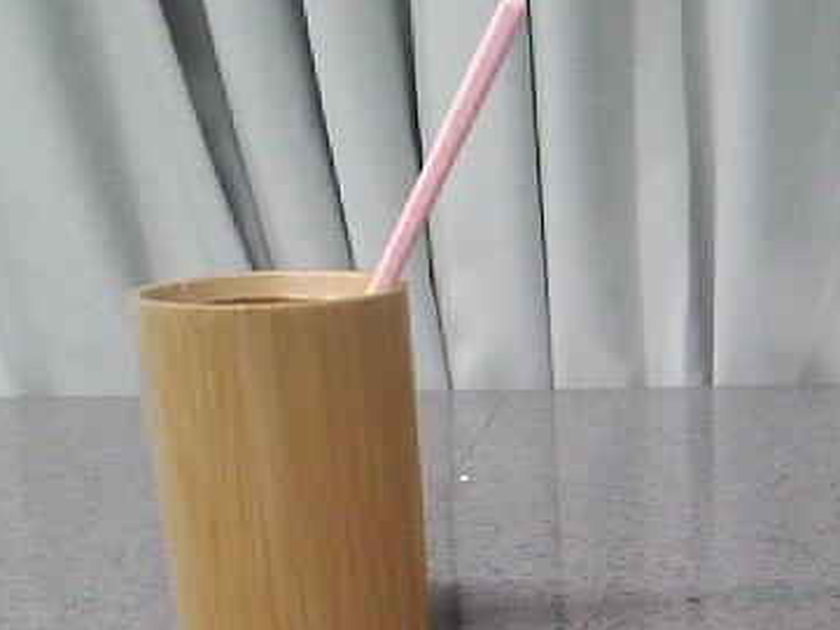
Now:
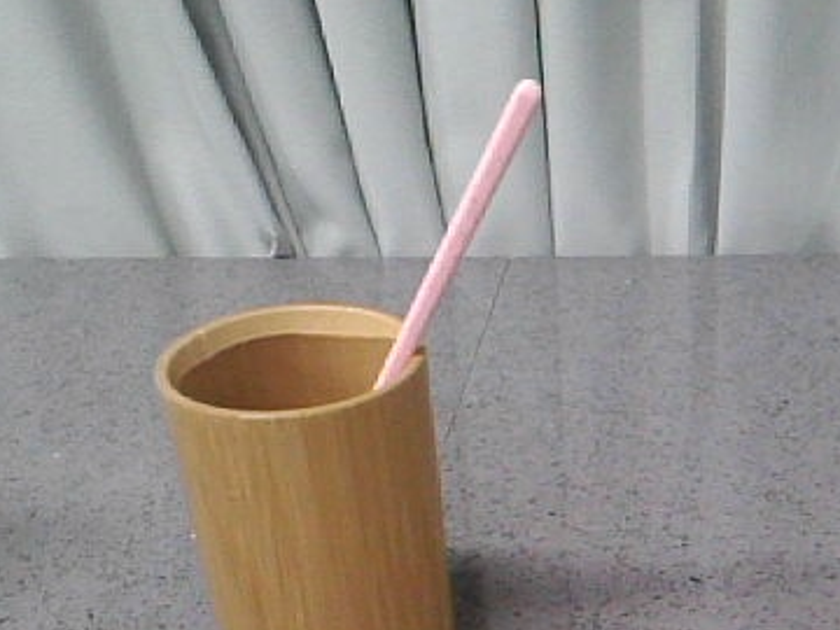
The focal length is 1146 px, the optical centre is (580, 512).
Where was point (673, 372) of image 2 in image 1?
[669, 459]
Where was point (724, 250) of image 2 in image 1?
[720, 381]
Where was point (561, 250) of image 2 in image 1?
[559, 384]
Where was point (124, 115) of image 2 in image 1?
[143, 259]
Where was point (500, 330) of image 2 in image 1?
[496, 435]
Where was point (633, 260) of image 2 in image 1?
[631, 390]
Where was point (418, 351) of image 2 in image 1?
[397, 284]
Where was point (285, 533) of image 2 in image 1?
[248, 448]
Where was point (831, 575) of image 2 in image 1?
[838, 594]
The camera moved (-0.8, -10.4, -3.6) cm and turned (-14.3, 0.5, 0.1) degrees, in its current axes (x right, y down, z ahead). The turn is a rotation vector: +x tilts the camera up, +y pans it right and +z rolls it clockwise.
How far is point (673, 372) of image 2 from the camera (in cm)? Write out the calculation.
Same point in image 1: (669, 459)
Lens distortion: small
With the camera's turn undone = (669, 459) rotated by (14.3, -0.5, -0.1) degrees = (662, 163)
Shift in y = 163 - 372 = -209 px
Pixels from centre = 163 - 512 = -349 px
Depth = (focal length · move down - pixels from centre · move ahead) / shift = (1146 · (-10.4) - (-349) · (-3.6)) / (-209) = (-11918.4 - 1256.4) / (-209) = -13174.8 / (-209) = 63.0 cm
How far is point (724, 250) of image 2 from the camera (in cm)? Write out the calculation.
Same point in image 1: (720, 381)
Lens distortion: small
With the camera's turn undone = (720, 381) rotated by (14.3, -0.5, -0.1) degrees = (718, 76)
Shift in y = 76 - 250 = -174 px
Pixels from centre = 76 - 512 = -436 px
Depth = (focal length · move down - pixels from centre · move ahead) / shift = (1146 · (-10.4) - (-436) · (-3.6)) / (-174) = (-11918.4 - 1569.6) / (-174) = -13488 / (-174) = 77.5 cm
